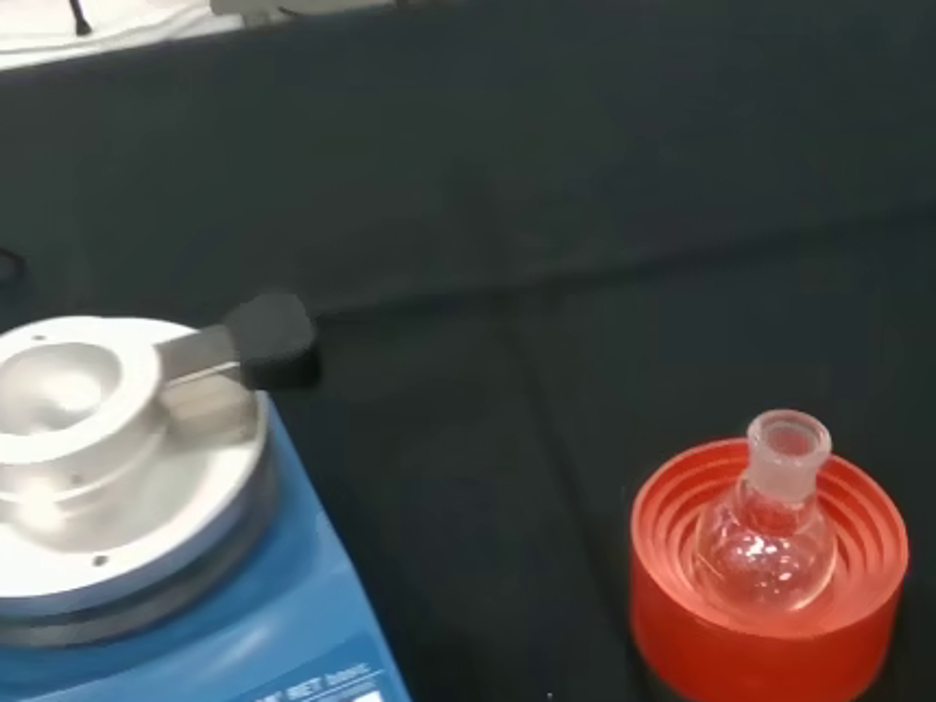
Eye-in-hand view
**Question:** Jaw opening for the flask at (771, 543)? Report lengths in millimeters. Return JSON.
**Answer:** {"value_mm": 43}

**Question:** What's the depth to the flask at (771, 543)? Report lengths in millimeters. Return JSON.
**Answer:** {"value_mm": 464}

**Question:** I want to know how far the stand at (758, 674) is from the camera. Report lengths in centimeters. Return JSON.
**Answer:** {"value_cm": 45.9}

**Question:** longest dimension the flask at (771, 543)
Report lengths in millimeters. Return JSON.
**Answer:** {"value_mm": 71}

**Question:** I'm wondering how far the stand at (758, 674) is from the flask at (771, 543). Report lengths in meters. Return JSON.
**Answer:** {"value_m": 0.045}

